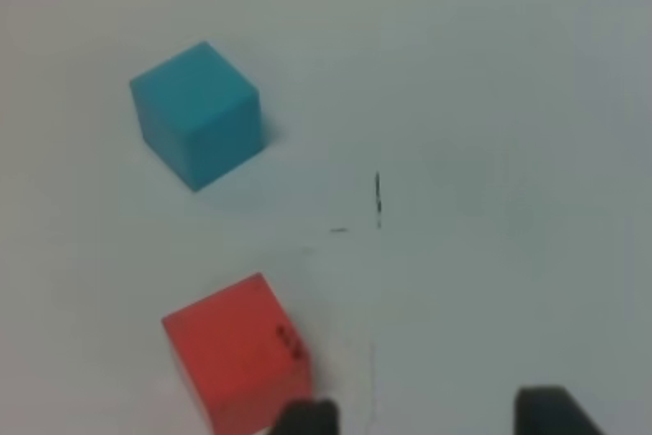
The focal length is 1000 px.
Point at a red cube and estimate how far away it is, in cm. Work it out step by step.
Location: (237, 358)
Endpoints: (190, 384), (297, 334)
Span in the image = sqrt((297 - 190)**2 + (384 - 334)**2) = 118 px
True span ~ 4.1 cm
Depth = focal length * true span / span in the image = 1000 * 4.1 / 118 = 34.7 cm
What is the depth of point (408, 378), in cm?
39.2
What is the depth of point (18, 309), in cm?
40.4
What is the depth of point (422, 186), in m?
0.45
